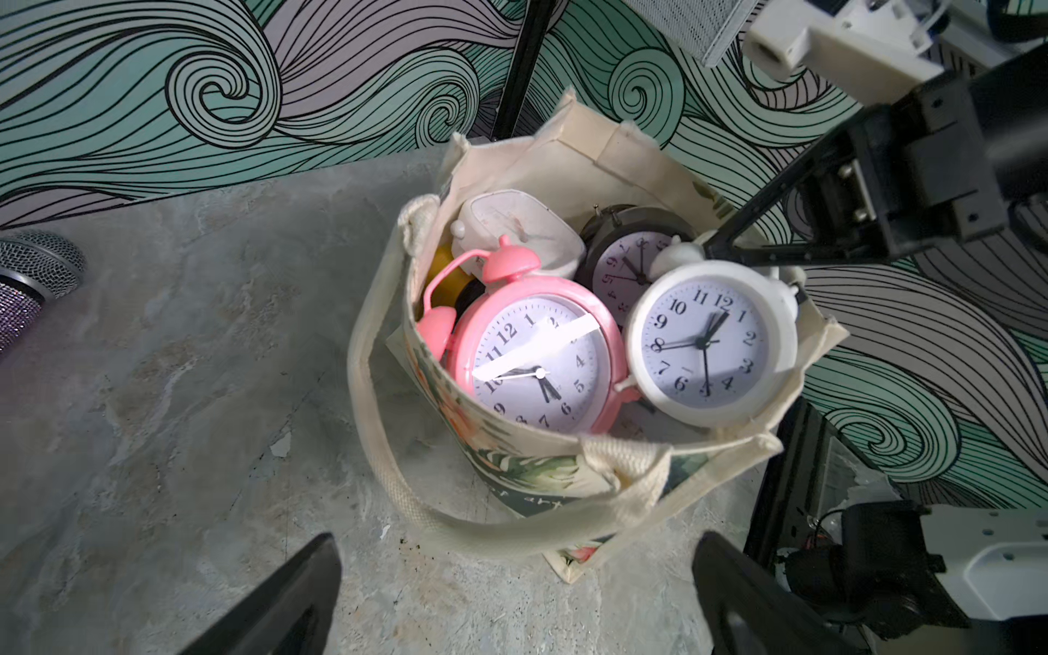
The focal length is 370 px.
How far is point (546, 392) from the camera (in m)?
0.222
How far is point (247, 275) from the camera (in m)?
0.388
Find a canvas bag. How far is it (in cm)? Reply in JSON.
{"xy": [565, 173], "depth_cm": 31.4}
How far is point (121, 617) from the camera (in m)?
0.234
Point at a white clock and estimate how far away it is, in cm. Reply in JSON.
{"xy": [711, 331], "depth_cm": 22.2}
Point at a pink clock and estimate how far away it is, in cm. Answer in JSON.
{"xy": [536, 351], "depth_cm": 22.3}
